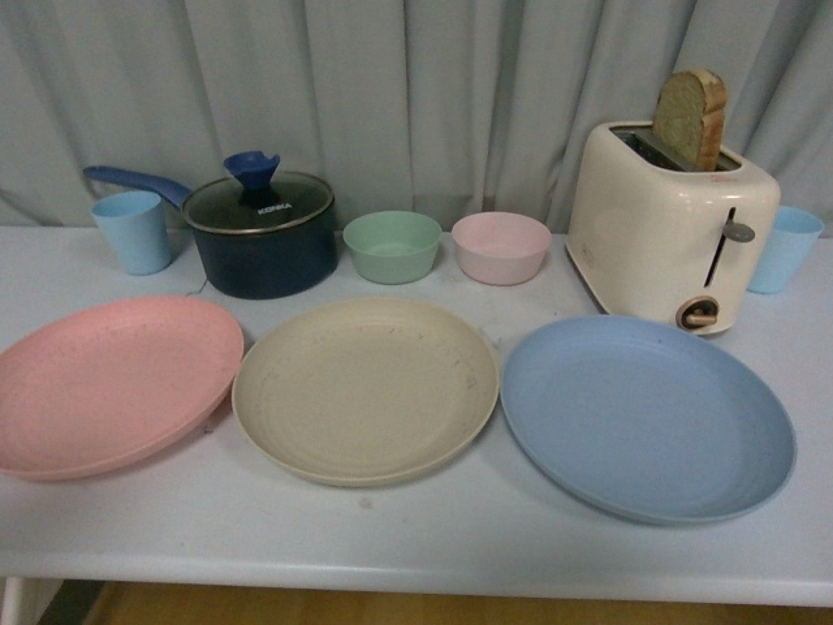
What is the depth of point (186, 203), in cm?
57.8
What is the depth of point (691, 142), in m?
0.498
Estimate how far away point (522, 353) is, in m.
0.462
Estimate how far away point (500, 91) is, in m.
0.583
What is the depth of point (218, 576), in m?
0.344
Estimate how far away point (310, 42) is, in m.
0.542
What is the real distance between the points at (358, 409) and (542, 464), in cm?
15.2
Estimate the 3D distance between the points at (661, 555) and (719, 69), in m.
0.449
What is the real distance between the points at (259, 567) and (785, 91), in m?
0.693
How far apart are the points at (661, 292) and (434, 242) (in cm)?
25.6
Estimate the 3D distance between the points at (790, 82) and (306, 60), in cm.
52.6
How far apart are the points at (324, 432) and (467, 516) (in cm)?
12.8
